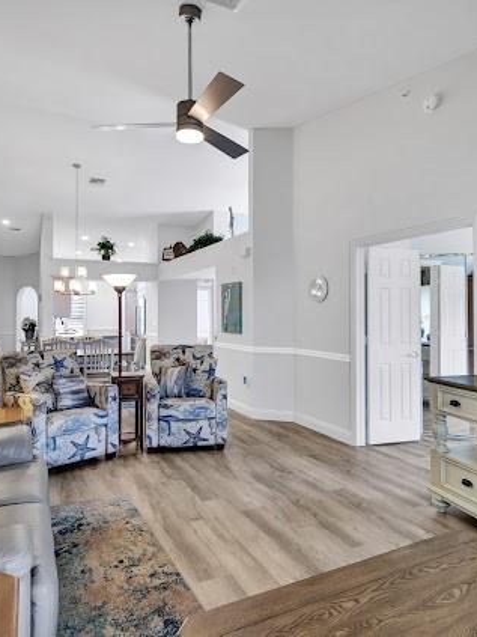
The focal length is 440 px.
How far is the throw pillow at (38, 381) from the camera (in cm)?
388.1
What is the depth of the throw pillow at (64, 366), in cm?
409.0
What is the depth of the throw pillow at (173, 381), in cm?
447.3
